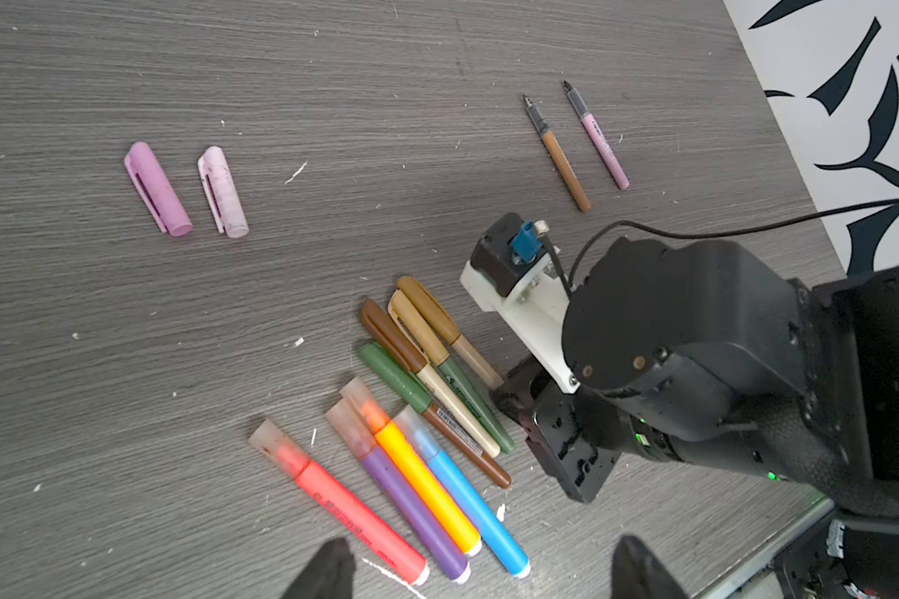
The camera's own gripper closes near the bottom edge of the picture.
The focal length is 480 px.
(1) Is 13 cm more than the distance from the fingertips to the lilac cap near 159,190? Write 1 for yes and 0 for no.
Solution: 0
